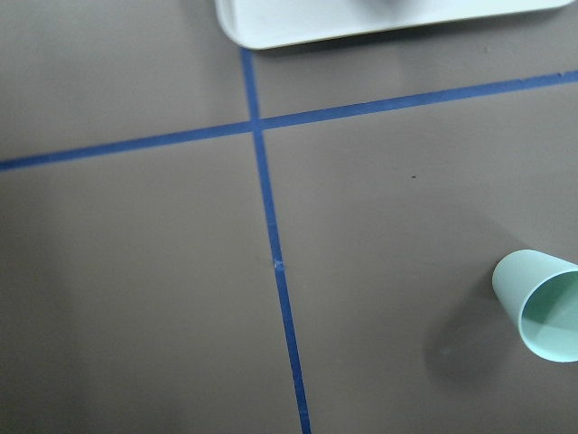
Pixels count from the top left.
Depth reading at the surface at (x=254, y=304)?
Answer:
Approximately 42.4 cm.
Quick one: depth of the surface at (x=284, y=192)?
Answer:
Its depth is about 39.7 cm.
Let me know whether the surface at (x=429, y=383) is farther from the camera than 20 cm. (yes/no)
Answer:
Yes
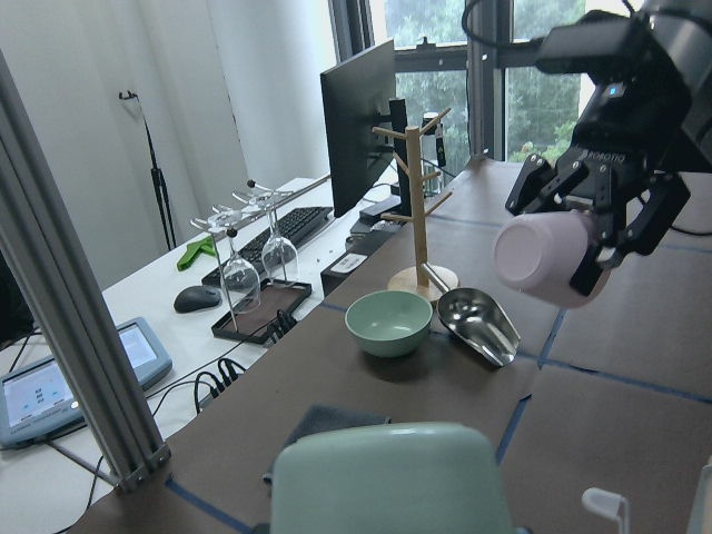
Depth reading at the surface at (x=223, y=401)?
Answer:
Approximately 75.5 cm.
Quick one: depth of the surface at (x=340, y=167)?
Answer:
Its depth is about 116.2 cm.
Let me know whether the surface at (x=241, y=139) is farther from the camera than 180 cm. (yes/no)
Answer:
Yes
